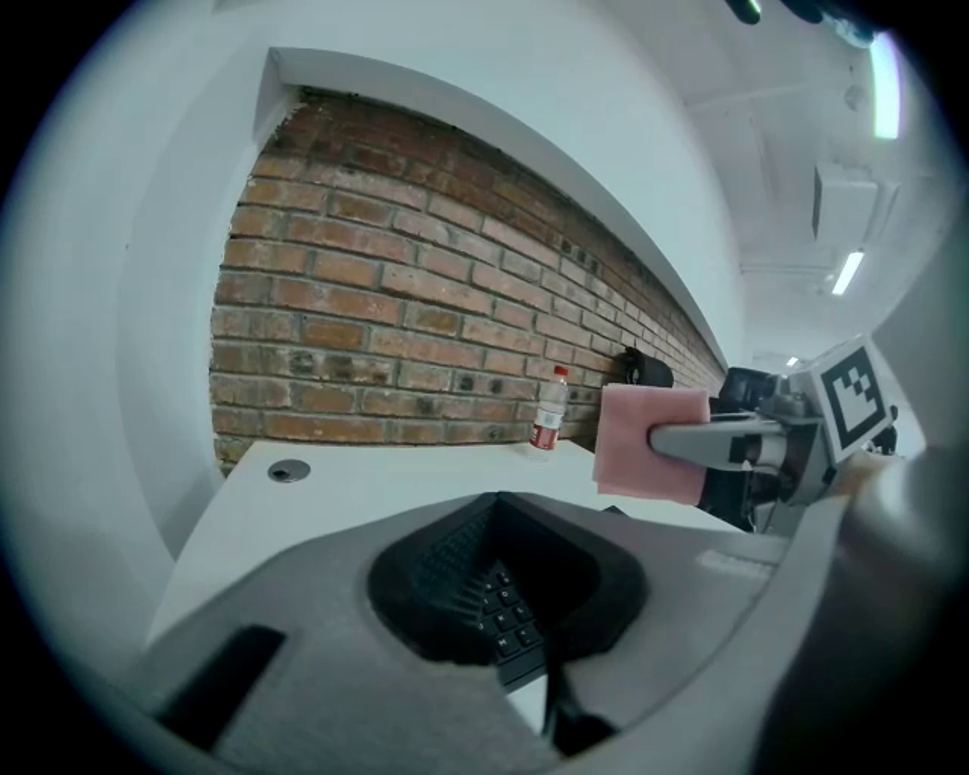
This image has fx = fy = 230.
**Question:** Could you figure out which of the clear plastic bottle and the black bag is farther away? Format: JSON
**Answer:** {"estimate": "black bag"}

